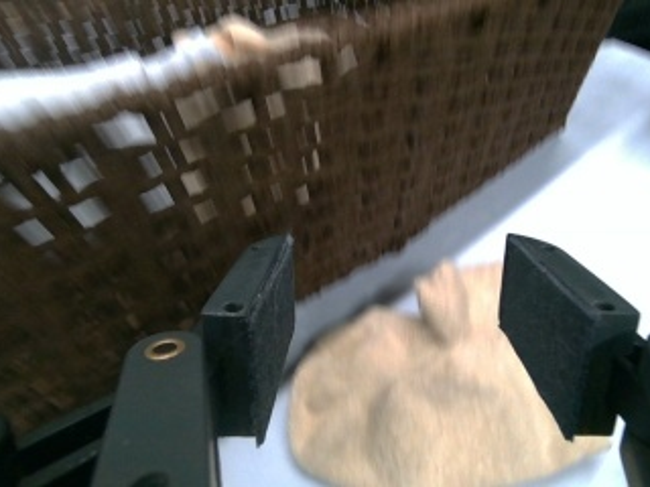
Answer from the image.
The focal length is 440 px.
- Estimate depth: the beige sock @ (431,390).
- 18.6 centimetres
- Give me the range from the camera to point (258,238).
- 15.7 centimetres
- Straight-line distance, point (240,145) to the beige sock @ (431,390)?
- 12.9 centimetres
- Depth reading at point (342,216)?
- 18.5 centimetres
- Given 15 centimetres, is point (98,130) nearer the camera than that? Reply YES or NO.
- YES
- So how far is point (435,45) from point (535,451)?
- 16.2 centimetres
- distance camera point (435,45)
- 15.7 centimetres
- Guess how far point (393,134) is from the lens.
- 17.4 centimetres
